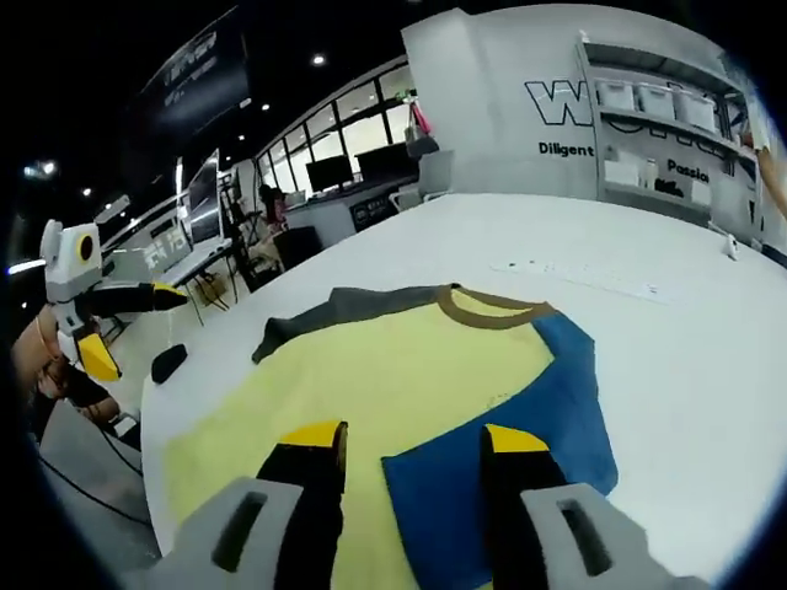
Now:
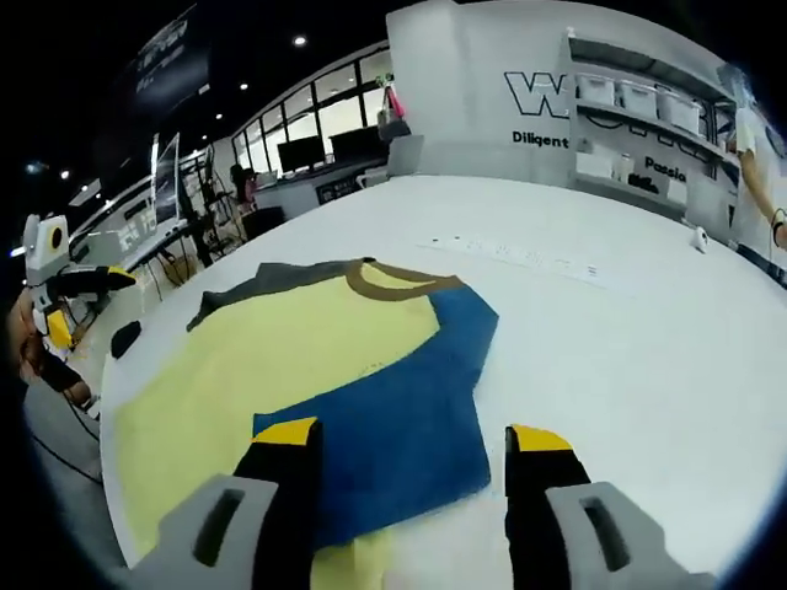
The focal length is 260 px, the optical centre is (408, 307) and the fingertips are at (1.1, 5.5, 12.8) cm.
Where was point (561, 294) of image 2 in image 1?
[634, 314]
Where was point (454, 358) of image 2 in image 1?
[576, 388]
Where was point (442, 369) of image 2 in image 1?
[569, 400]
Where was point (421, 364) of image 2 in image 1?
[548, 395]
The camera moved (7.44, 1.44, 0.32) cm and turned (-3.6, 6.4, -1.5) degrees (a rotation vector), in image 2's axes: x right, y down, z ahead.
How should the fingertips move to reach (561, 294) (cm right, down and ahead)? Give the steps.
Same point in image 1: (634, 314)
Lens distortion: too large to triangulate
Estimated depth ≈ 24.3 cm
Right of the camera ≈ 16.3 cm
Down from the camera ≈ -1.4 cm
From the fingertips = (right, down, depth) - fingertips = (16.3, -1.4, 24.3) - (1.1, 5.5, 12.8) = (15.2, -6.9, 11.5) cm
Would the fingertips close on that exact spot? no
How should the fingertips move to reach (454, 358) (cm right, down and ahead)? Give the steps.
Same point in image 1: (576, 388)
Lens distortion: too large to triangulate
Estimated depth ≈ 18.8 cm
Right of the camera = (x - centre x) × depth / focal length = (454 - 408) × 18.8 / 260 = 3.3 cm
Down from the camera = (y - centre y) × depth / focal length = (358 - 307) × 18.8 / 260 = 3.7 cm
From the fingertips = (right, down, depth) - fingertips = (3.3, 3.7, 18.8) - (1.1, 5.5, 12.8) = (2.2, -1.8, 6.0) cm
Would the fingertips close on that exact spot? no
